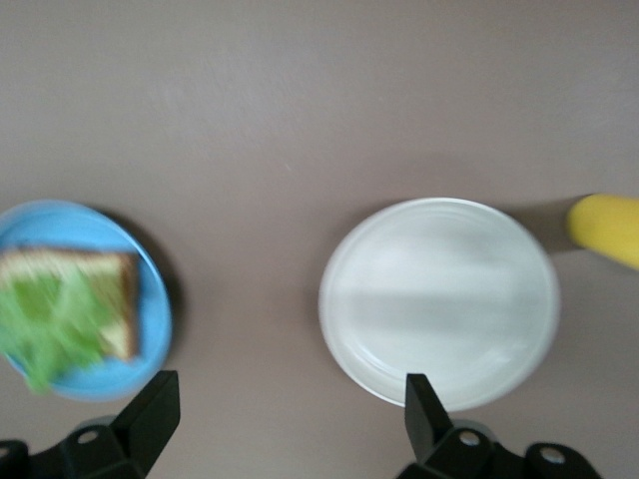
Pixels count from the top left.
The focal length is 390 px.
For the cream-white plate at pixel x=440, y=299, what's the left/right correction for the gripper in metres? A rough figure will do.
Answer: 0.12 right
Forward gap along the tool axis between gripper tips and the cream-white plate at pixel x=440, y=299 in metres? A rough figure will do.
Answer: 0.19
